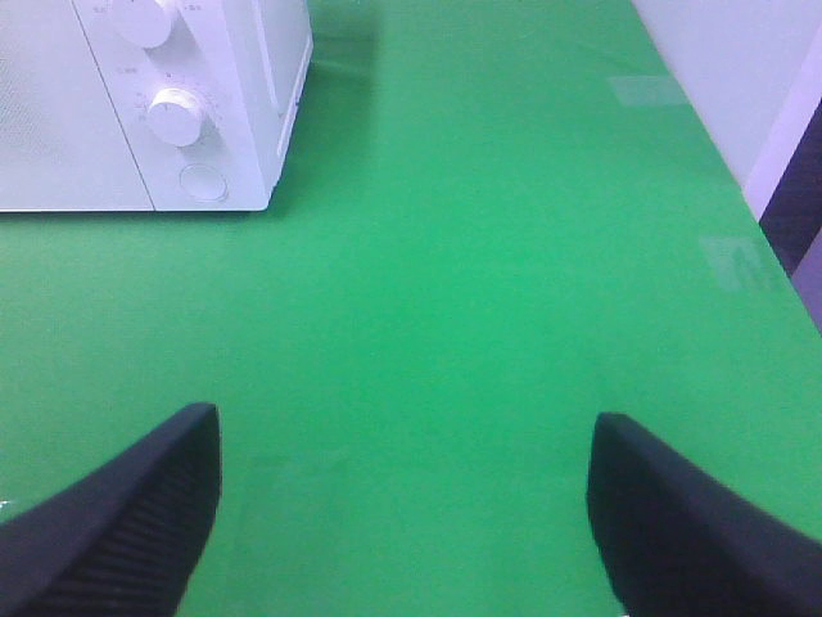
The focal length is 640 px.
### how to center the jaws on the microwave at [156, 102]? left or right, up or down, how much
6.5 in left, 1.3 in up

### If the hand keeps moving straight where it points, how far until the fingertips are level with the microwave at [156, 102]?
13.9 in

